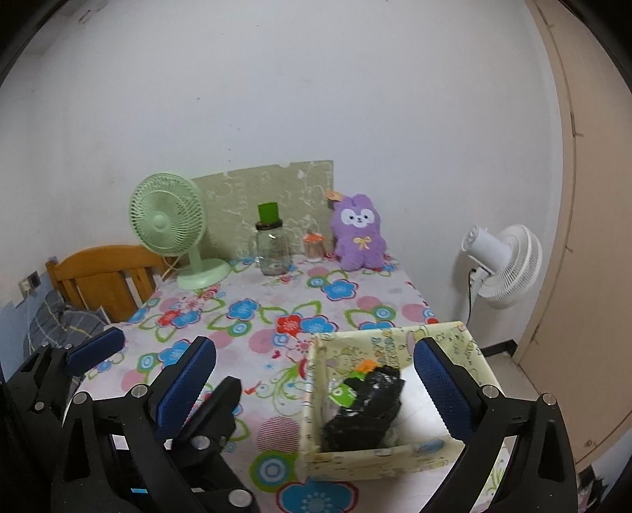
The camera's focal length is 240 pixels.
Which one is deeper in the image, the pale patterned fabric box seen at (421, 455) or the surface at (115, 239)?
surface at (115, 239)
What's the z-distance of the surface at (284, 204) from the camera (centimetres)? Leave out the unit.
70.8
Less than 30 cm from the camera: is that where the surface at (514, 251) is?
No.
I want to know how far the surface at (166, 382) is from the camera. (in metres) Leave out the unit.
0.071
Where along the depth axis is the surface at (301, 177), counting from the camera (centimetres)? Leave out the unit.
67.3
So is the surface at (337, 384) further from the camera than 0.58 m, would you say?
No.
